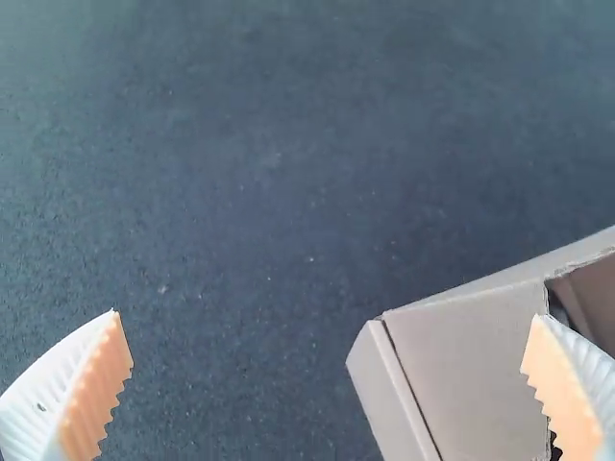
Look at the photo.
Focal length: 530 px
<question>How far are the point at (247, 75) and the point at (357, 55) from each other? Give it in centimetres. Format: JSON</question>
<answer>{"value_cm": 9.3}</answer>
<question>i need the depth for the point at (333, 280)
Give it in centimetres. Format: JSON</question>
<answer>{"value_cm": 32.6}</answer>
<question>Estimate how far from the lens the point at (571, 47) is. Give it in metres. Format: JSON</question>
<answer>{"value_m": 0.467}</answer>
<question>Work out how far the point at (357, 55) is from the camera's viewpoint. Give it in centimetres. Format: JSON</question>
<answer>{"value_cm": 41.6}</answer>
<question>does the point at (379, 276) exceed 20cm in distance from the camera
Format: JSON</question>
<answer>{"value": true}</answer>
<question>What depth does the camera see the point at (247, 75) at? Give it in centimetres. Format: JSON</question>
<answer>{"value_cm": 39.5}</answer>
